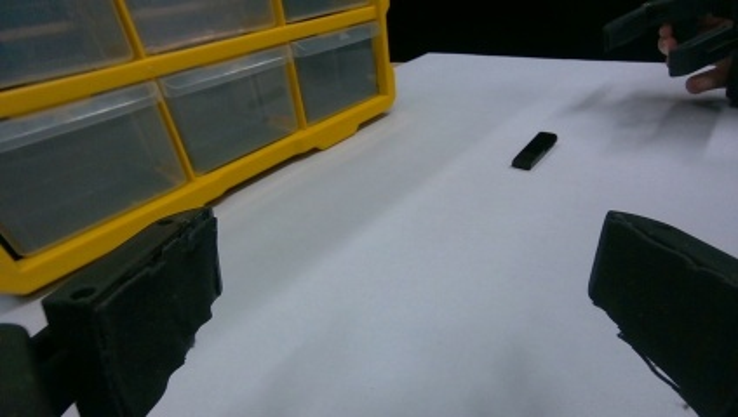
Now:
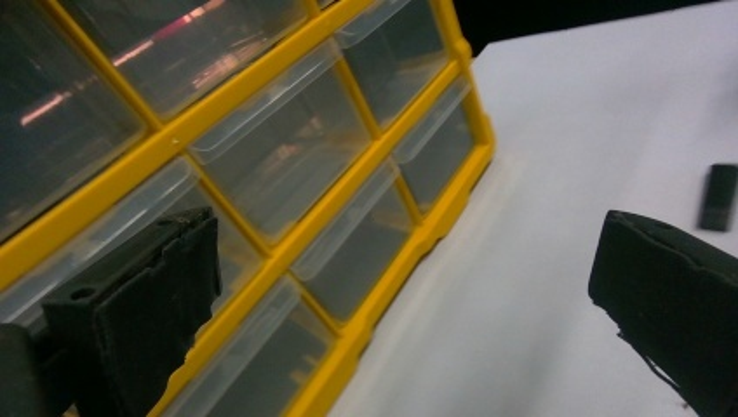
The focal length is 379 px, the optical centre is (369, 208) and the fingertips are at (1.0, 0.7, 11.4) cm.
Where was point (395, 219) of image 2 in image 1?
[284, 123]
